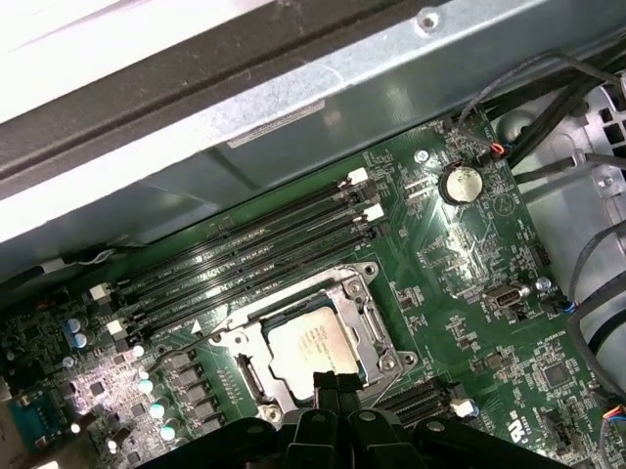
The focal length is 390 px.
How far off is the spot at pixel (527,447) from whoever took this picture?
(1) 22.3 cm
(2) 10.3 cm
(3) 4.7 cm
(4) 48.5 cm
(1) 22.3 cm

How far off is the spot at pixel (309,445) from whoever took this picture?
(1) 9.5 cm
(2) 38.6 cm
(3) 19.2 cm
(1) 9.5 cm

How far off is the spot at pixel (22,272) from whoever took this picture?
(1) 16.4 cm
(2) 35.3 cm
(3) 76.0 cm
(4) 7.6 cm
(1) 16.4 cm

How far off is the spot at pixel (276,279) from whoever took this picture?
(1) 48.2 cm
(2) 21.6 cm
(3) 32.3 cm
(2) 21.6 cm

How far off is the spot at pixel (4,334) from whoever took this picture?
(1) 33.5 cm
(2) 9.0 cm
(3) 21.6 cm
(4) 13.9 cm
(3) 21.6 cm

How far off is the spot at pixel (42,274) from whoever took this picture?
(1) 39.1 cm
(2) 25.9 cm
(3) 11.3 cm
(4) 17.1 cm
(4) 17.1 cm

